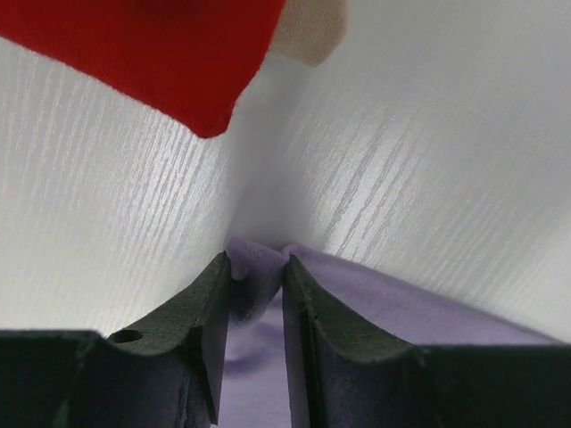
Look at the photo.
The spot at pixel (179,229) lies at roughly 14.6 cm from the camera.
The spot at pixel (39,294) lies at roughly 15.6 cm from the camera.
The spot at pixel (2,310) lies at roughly 15.9 cm from the camera.
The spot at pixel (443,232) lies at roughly 15.0 cm from the camera.
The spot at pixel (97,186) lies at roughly 13.9 cm from the camera.
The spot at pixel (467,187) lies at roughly 14.3 cm from the camera.
